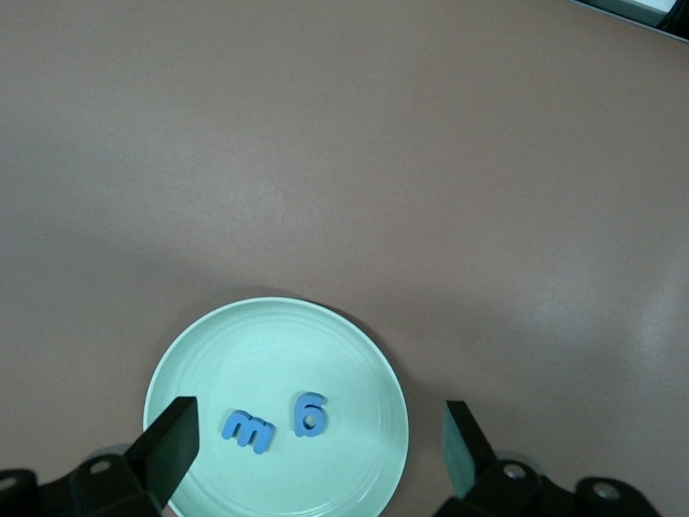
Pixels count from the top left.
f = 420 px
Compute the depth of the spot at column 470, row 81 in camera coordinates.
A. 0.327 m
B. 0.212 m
A
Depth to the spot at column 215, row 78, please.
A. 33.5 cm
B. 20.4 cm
A
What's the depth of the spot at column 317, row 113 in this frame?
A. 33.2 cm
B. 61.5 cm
A
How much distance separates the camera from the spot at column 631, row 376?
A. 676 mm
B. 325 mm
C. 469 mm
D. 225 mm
B
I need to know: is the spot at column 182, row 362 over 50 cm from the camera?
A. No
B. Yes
A
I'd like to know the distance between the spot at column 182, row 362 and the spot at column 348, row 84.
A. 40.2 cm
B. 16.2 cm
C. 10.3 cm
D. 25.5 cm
D
